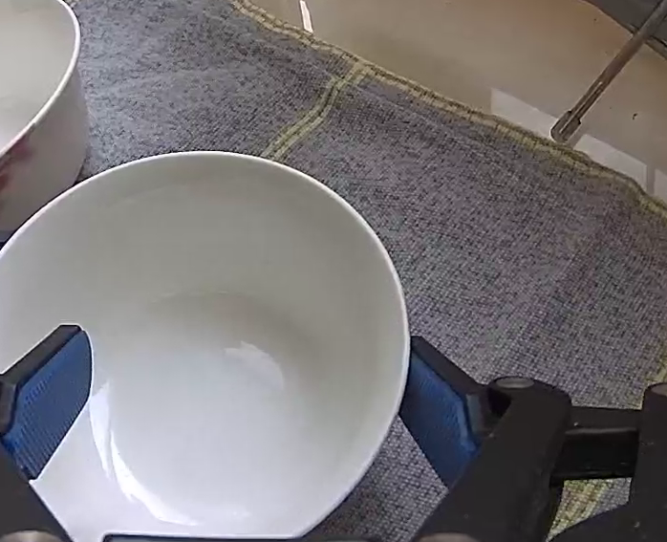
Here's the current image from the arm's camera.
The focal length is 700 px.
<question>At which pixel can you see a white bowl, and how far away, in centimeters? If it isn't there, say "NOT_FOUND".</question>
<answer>(207, 347), 17.6cm</answer>
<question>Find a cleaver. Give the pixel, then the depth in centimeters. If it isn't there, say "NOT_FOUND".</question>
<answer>NOT_FOUND</answer>
